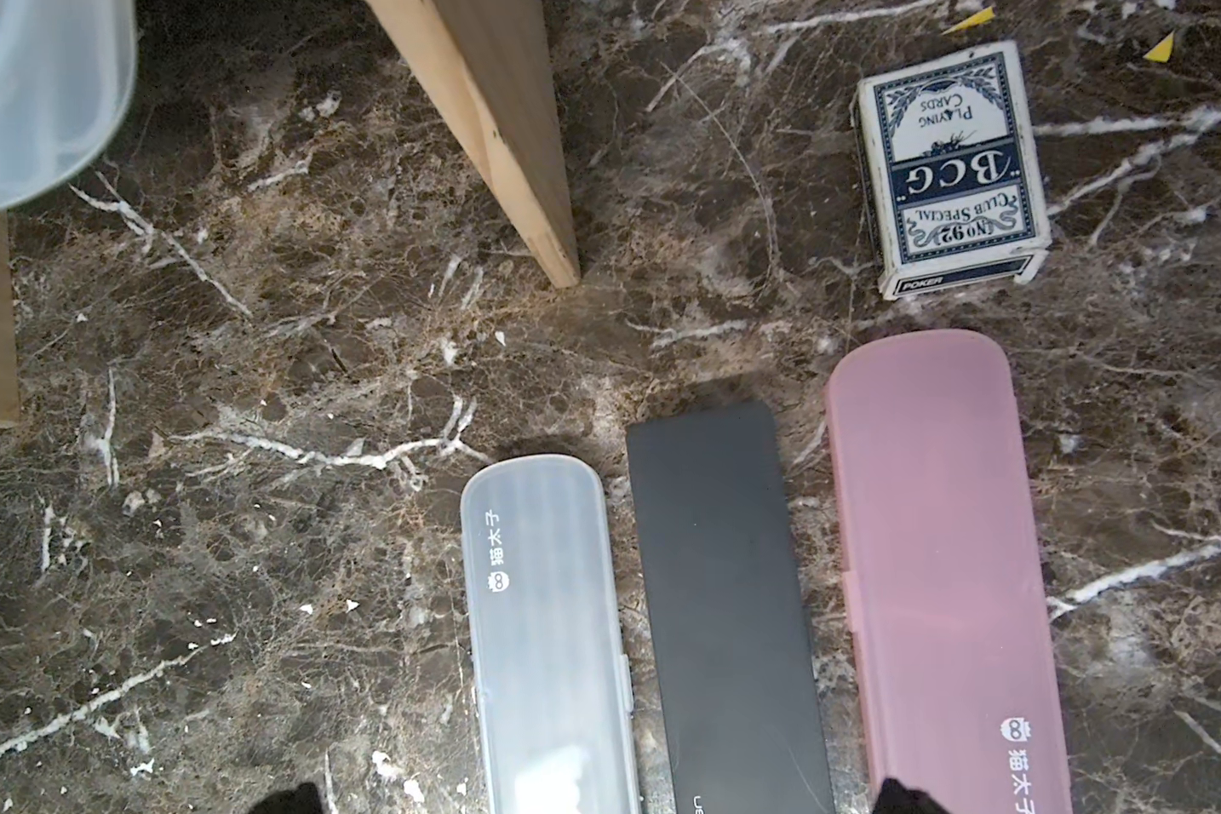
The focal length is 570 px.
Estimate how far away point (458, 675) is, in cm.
31.0
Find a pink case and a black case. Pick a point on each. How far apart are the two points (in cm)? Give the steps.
Pink case: at (940, 547), depth ~ 25.4 cm
Black case: at (707, 480), depth ~ 27.0 cm
Offset in the image plane ~ 10.4 cm
Depth offset = 27.0 - 25.4 = 1.6 cm
Straight-line distance = sqrt(offset in the image plane**2 + depth offset**2) = sqrt(10.4**2 + 1.6**2) = 10.5 cm
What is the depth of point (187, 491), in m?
0.351
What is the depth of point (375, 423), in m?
0.329
